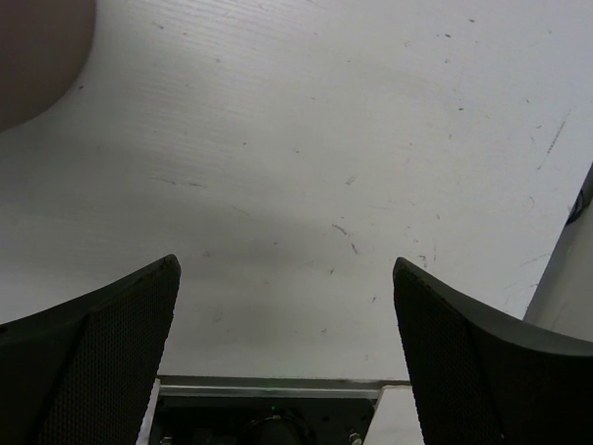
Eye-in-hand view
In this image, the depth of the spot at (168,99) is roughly 24.1 centimeters.
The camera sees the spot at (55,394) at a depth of 7.6 centimeters.
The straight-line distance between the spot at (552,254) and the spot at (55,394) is 42.4 centimeters.
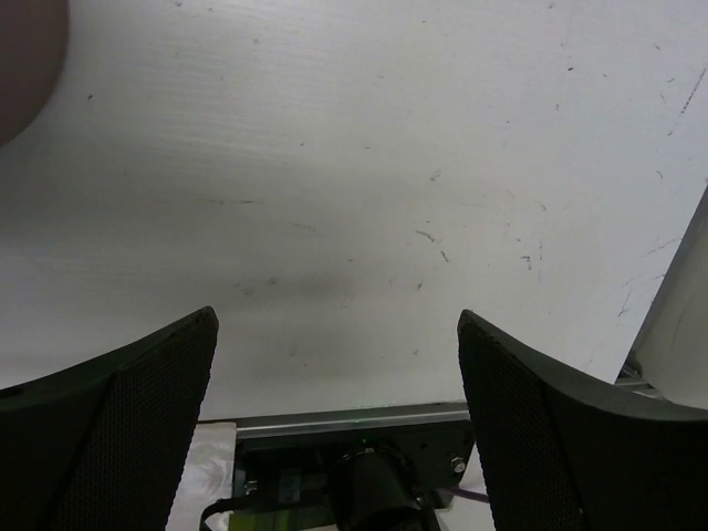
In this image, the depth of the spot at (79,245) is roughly 22.6 centimeters.
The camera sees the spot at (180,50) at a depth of 20.2 centimeters.
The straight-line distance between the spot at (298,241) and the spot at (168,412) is 15.8 centimeters.
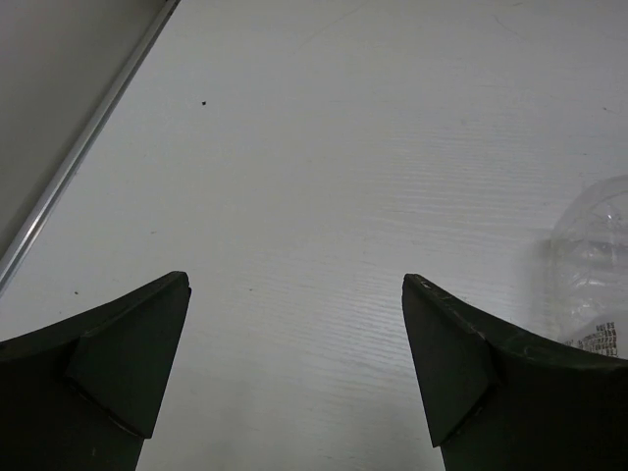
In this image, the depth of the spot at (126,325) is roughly 10.0 centimeters.
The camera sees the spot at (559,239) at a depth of 21.7 centimeters.
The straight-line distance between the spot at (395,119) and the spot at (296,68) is 10.4 centimeters.
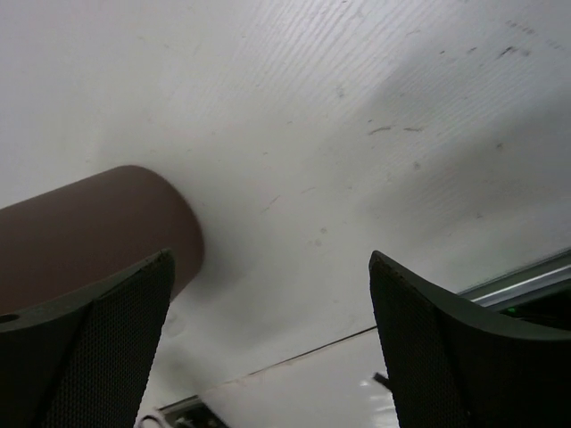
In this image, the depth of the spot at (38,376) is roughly 6.9 centimeters.
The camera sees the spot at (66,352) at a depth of 7.7 centimeters.
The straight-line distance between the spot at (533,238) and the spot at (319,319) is 21.1 centimeters.
